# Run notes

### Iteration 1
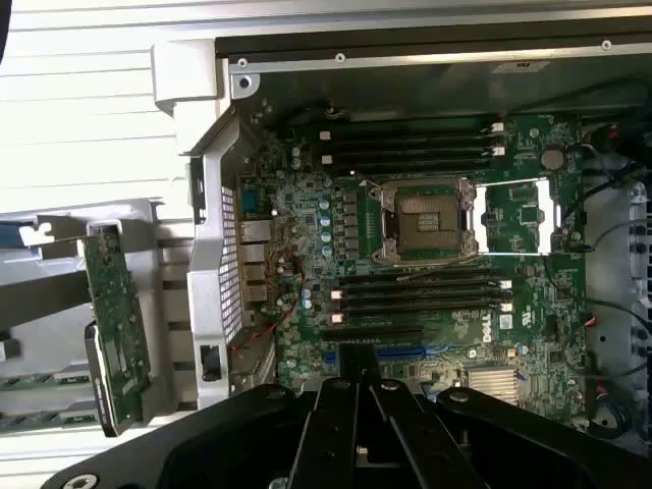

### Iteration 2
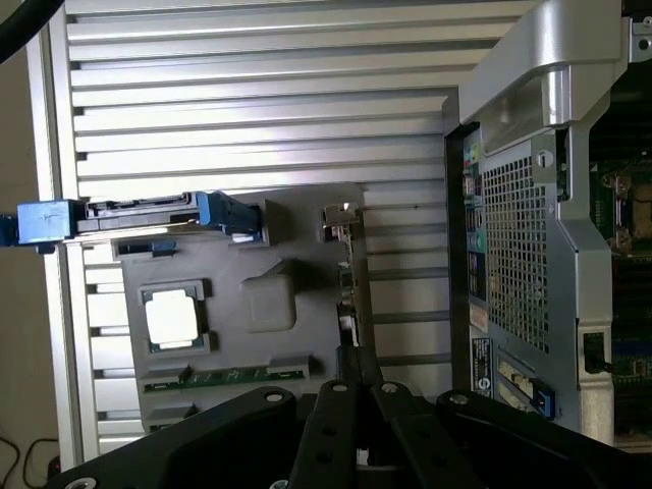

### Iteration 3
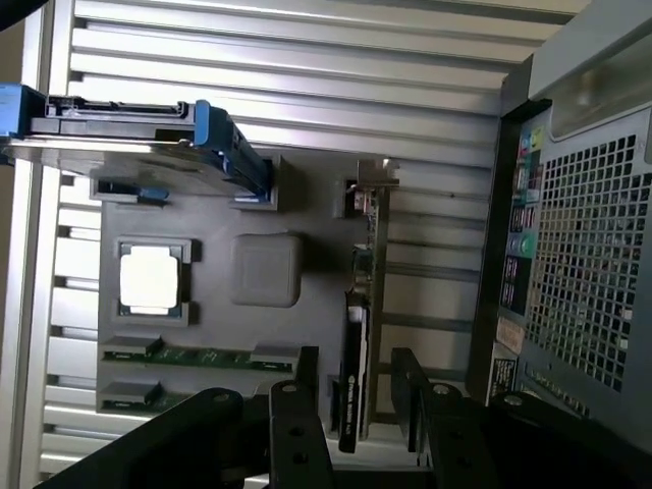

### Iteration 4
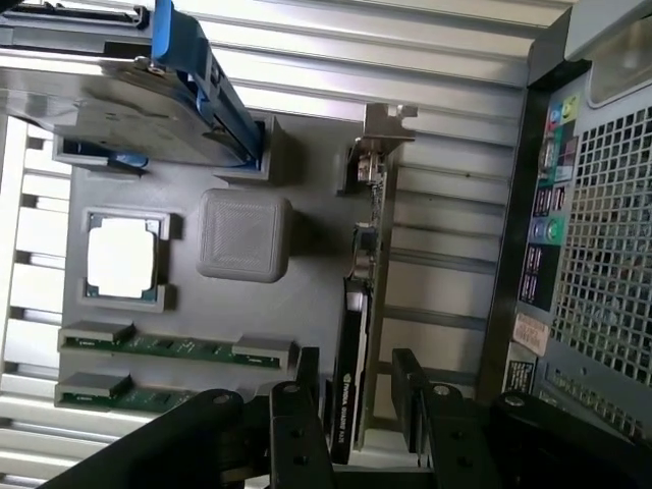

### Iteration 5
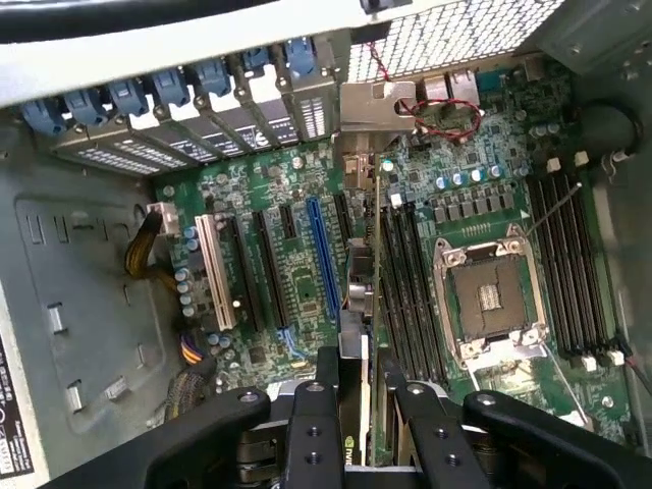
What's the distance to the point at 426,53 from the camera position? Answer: Somewhere near 22.6 centimeters.
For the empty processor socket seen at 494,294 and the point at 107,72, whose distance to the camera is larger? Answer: The farther one is the empty processor socket seen at 494,294.
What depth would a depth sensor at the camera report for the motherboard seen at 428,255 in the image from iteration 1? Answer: Roughly 35.5 centimeters.
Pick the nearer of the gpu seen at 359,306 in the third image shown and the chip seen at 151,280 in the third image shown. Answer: That's the gpu.
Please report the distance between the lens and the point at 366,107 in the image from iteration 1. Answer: That's 31.5 centimeters.
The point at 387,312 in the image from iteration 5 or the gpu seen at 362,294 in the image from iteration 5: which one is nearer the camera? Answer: It's the gpu seen at 362,294 in the image from iteration 5.
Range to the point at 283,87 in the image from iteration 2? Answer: Approximately 35.6 centimeters.
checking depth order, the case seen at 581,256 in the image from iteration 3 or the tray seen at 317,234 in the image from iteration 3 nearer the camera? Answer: It's the case.
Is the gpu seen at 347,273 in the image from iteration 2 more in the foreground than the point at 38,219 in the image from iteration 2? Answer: no
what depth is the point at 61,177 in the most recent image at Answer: It's about 21.1 centimeters away.
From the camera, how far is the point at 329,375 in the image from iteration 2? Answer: Looks like 35.7 centimeters.
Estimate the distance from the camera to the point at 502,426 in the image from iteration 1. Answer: It's roughly 9.1 centimeters from the lens.
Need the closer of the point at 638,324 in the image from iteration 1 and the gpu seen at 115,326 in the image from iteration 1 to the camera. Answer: Should be the gpu seen at 115,326 in the image from iteration 1.
